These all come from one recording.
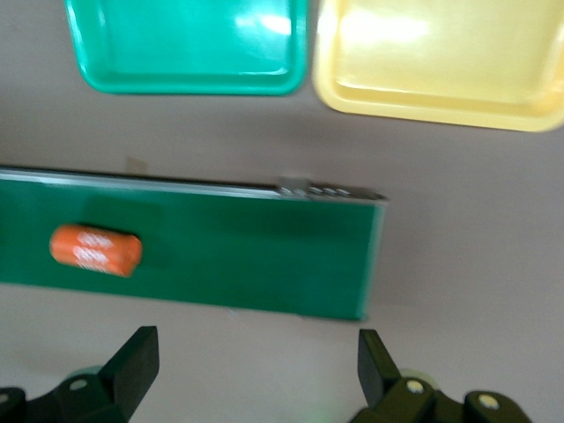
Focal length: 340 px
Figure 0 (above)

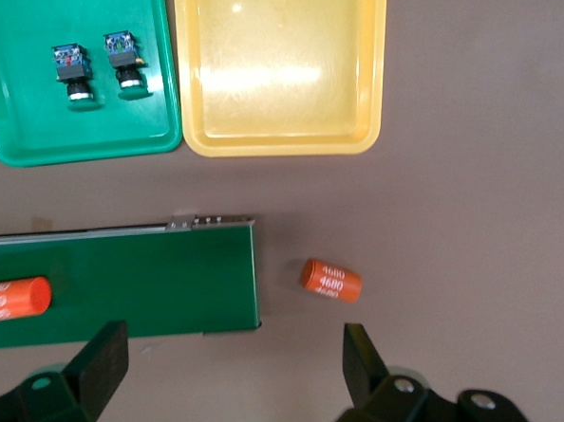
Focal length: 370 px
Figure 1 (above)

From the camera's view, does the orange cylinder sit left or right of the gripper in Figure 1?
left
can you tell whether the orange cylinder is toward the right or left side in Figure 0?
left
